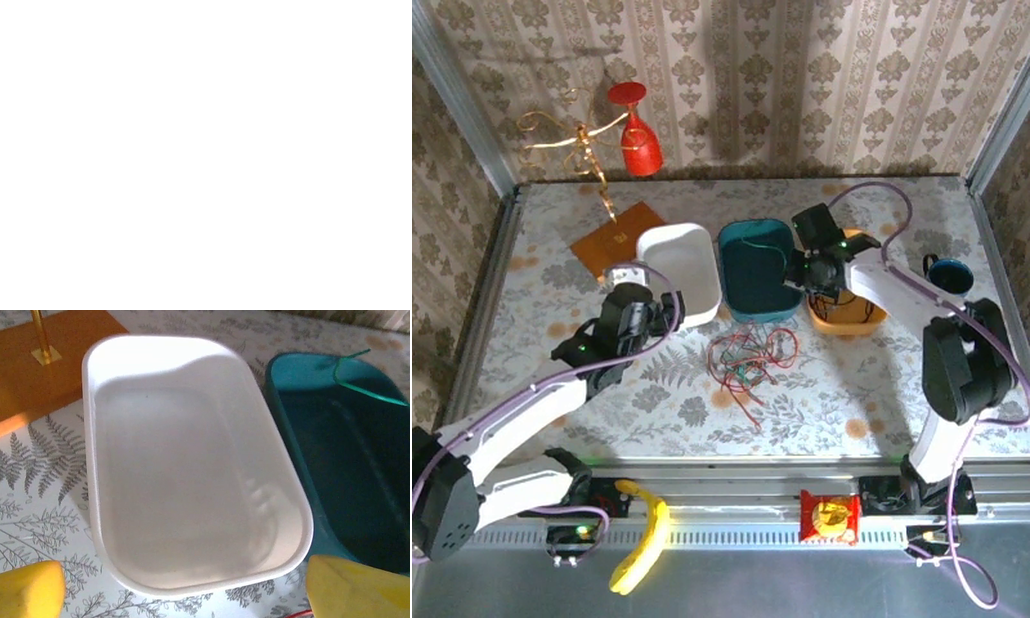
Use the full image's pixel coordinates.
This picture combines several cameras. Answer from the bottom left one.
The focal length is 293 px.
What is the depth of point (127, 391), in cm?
32.9
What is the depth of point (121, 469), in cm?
28.2
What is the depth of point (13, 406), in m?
0.278
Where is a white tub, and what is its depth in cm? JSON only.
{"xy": [162, 342], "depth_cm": 30.0}
